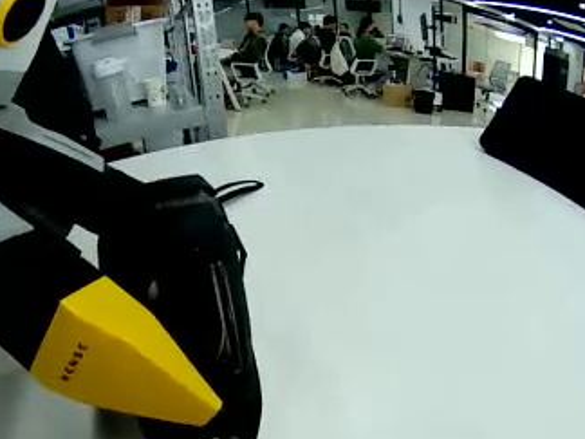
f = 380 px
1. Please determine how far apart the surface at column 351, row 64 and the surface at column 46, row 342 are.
~5.002 meters
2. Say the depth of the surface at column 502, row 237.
The surface at column 502, row 237 sits about 0.274 meters away.
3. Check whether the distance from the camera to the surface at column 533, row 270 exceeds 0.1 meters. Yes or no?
Yes
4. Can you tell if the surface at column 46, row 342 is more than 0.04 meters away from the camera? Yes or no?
Yes
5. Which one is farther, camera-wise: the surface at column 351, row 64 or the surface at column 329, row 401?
The farther one is the surface at column 351, row 64.
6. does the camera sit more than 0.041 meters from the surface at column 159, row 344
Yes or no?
Yes
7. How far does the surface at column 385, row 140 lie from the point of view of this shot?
Somewhere near 0.488 meters.
